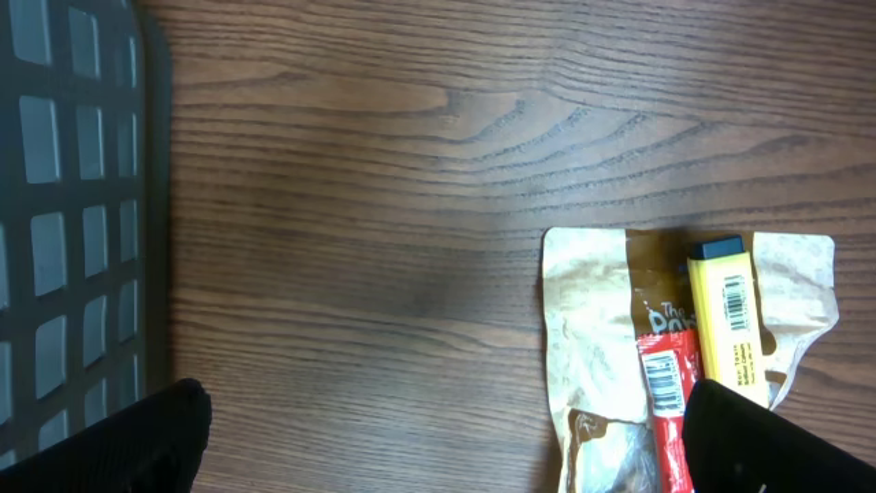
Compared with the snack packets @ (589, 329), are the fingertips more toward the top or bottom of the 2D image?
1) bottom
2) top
1

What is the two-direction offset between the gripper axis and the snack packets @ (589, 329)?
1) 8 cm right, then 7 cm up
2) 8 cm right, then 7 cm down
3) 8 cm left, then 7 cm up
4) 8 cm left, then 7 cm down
2

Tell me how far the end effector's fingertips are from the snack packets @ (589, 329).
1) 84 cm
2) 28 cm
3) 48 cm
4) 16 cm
4

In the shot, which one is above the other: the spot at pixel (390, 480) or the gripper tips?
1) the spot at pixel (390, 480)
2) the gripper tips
2

